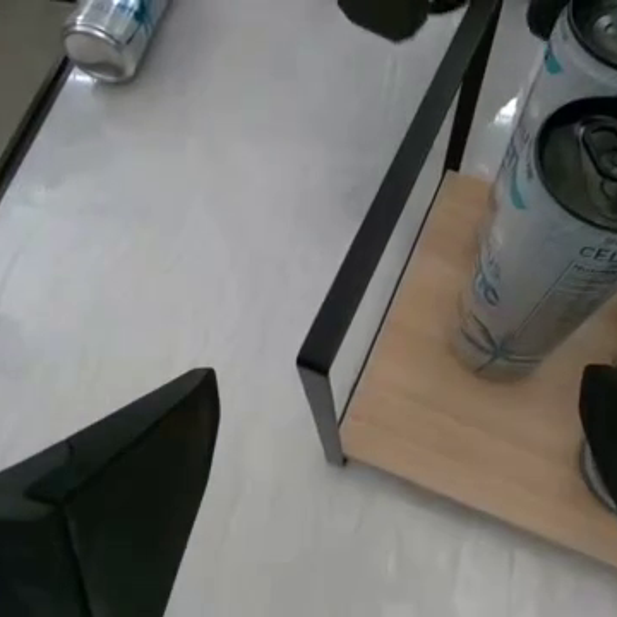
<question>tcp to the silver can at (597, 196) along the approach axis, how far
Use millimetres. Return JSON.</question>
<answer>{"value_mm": 75}</answer>
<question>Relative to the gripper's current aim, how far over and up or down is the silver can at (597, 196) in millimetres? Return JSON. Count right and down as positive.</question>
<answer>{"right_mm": 65, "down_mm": -28}</answer>
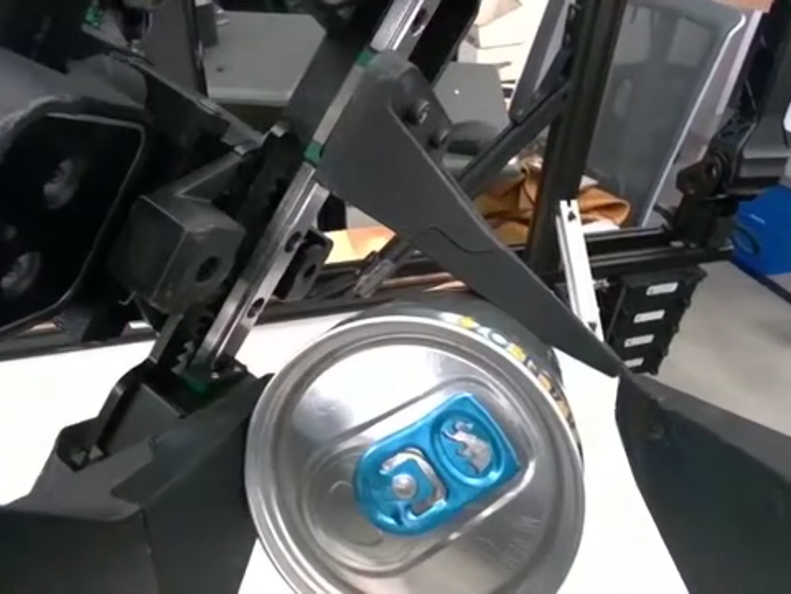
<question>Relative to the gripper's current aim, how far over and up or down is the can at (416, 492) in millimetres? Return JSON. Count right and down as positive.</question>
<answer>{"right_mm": -8, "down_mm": 1}</answer>
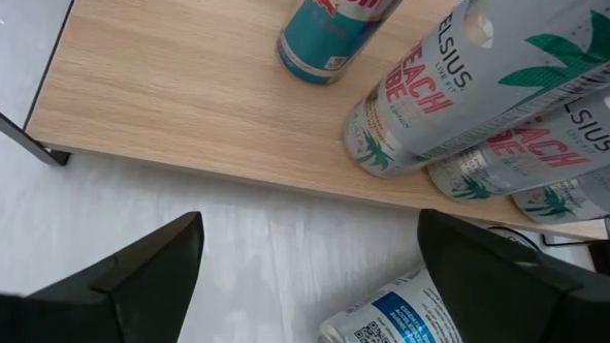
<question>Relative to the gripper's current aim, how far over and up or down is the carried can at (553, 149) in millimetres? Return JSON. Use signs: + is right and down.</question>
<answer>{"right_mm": 117, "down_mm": -13}</answer>
